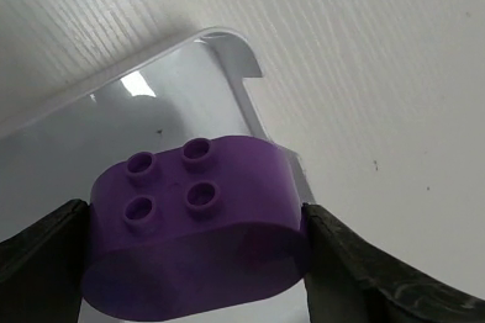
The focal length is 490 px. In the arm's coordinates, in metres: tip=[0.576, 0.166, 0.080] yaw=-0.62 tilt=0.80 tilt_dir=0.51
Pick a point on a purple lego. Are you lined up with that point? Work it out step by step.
Purple lego: pixel (200, 232)
Going straight down, the gripper lands at: (196, 214)
Offset right in the image ≈ -0.010 m
Offset up in the image ≈ 0.006 m, after correcting for the viewing angle (in raw pixels, the point is below the landing spot)
Image right, in the arm's axes = (cos(yaw), sin(yaw)) = (cos(-0.62), sin(-0.62)) = (0.814, -0.581)
Image up, in the arm's axes = (-sin(yaw), cos(yaw)) = (0.581, 0.814)
Move = offset right * image right + offset up * image up = -0.010 * (0.814, -0.581) + 0.006 * (0.581, 0.814) = (-0.005, 0.011) m
New position = tip + move = (0.576, 0.166) + (-0.005, 0.011) = (0.571, 0.177) m
Distance to move = sqrt((-0.005)^2 + 0.011^2) = 0.012 m
Lined up (within 0.02 m)? 0.012 < 0.02, so yes
